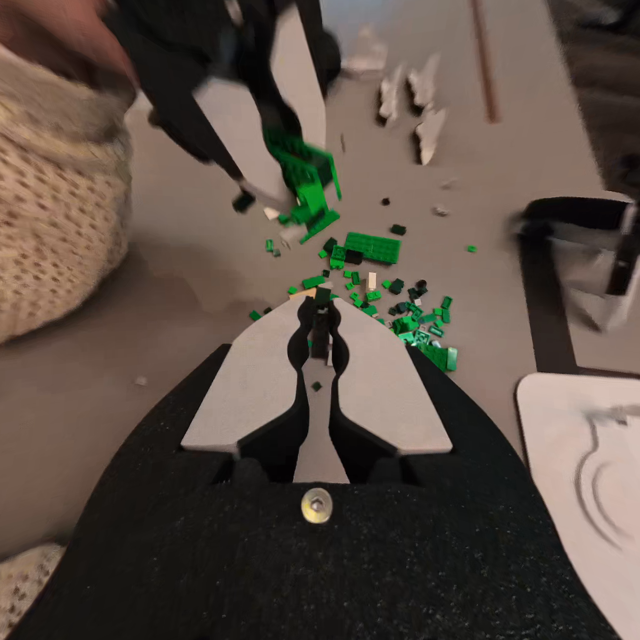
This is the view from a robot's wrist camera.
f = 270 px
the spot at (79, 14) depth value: 11 centimeters
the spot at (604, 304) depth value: 30 centimeters
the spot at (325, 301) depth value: 14 centimeters
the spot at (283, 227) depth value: 33 centimeters
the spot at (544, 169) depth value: 44 centimeters
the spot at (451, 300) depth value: 31 centimeters
